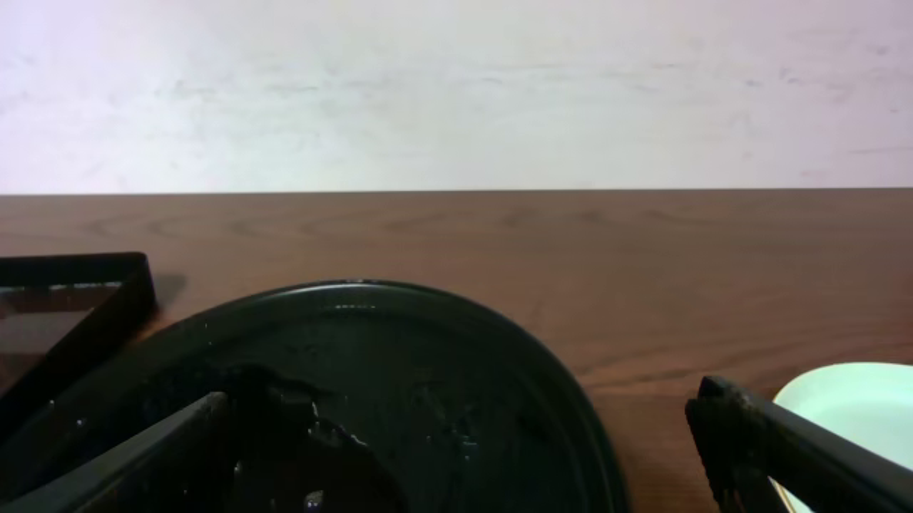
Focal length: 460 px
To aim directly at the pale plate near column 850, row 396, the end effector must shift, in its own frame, down.
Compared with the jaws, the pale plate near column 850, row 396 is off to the right.
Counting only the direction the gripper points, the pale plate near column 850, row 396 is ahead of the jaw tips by 0.154 meters.
